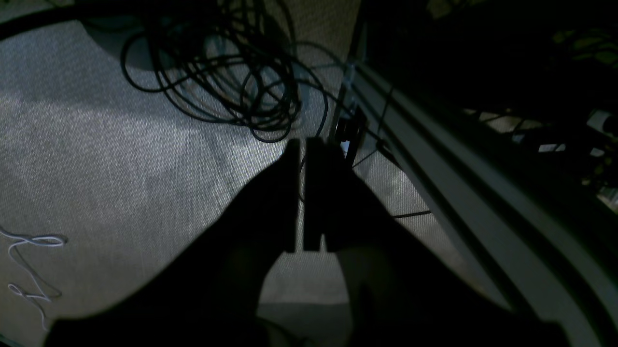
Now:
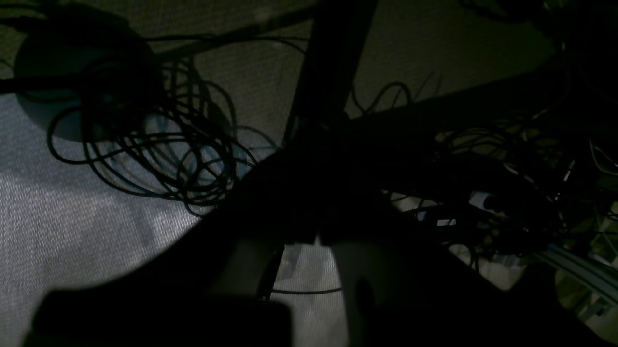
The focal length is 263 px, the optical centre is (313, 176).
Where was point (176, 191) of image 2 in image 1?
[242, 117]
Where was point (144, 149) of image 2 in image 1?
[207, 75]
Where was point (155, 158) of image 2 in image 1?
[219, 84]
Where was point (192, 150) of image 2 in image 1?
[252, 73]
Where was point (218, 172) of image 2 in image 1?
[280, 96]
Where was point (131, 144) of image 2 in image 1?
[195, 70]
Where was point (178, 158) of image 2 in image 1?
[240, 82]
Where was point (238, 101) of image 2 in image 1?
[295, 11]
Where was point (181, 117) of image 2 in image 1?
[238, 36]
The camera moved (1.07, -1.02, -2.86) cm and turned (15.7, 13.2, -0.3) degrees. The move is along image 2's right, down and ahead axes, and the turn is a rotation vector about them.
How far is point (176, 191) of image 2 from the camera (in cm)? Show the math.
In image 1: (242, 117)
Lens distortion: small
Without the rotation = (242, 117) rotated by (-15.7, -13.2, 0.3) degrees = (174, 188)
Parallax in y = 188 - 191 = -3 px, too small to triangulate
Estimated depth ≈ 63.5 cm
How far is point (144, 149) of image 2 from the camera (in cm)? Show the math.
In image 1: (207, 75)
Lens distortion: small
Without the rotation = (207, 75) rotated by (-15.7, -13.2, 0.3) degrees = (139, 144)
Parallax in x = 139 - 144 = -5 px, too small to triangulate
Estimated depth ≈ 59.6 cm
